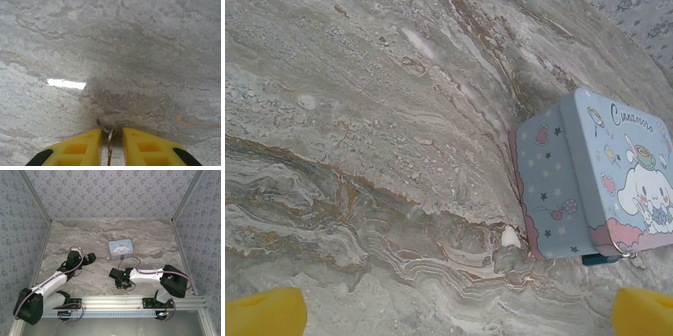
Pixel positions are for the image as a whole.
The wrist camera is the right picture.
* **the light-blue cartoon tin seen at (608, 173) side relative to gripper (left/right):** right
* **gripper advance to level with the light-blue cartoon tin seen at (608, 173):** 0.143 metres
